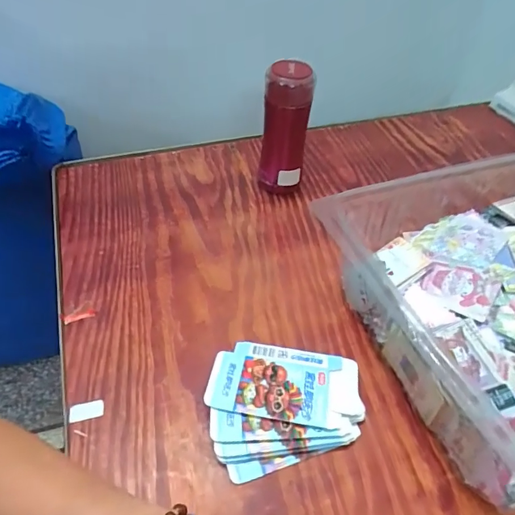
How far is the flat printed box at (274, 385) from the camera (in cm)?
42.6
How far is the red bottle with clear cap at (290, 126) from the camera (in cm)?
60.3
